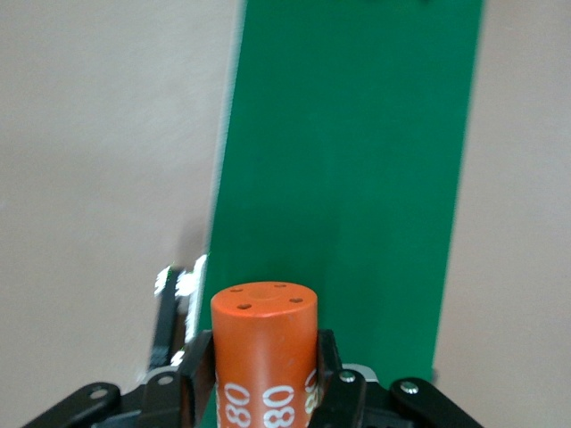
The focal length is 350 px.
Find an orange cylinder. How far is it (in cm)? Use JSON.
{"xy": [264, 321], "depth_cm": 12.2}
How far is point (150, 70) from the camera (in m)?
0.251
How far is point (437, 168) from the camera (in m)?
0.211
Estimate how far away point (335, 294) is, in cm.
20.4
